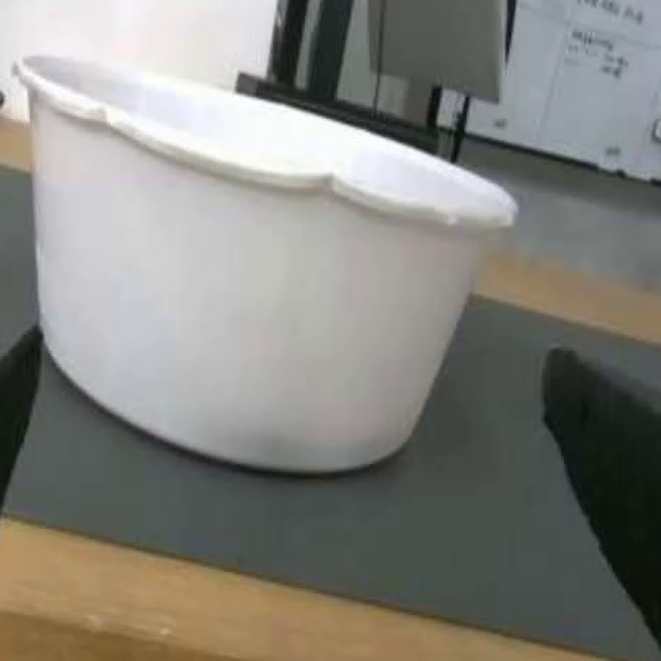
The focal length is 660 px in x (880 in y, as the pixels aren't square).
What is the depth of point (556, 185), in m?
3.06
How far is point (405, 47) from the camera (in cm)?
193.4
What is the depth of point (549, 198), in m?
3.08
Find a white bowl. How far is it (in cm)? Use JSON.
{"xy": [255, 263], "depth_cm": 22.4}
